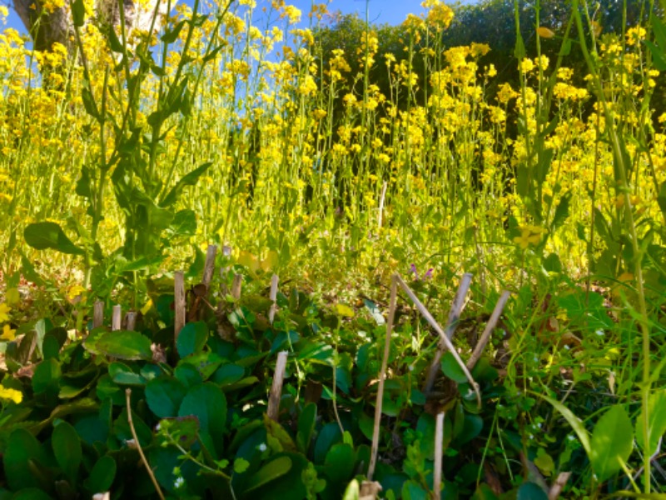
**Can I get the width of the green leaf near column 611, row 442?**
3.7 cm

**Need the bamboo-like stick near column 381, row 379's length.**
21.4 cm

**how far away is the green leaf near column 611, row 442 from the bamboo-like stick near column 381, row 379**
22.0 cm

